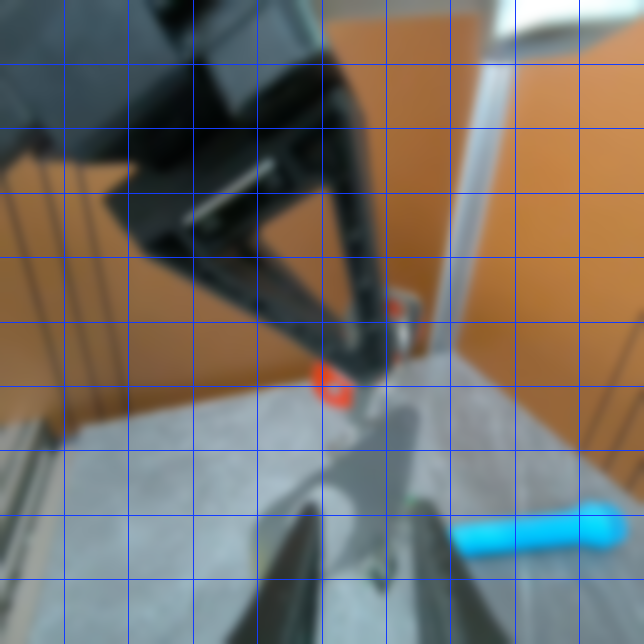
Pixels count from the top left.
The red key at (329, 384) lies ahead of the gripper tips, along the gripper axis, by 0.046 m.
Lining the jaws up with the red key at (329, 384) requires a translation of 0.012 m to the left and 0.005 m up.
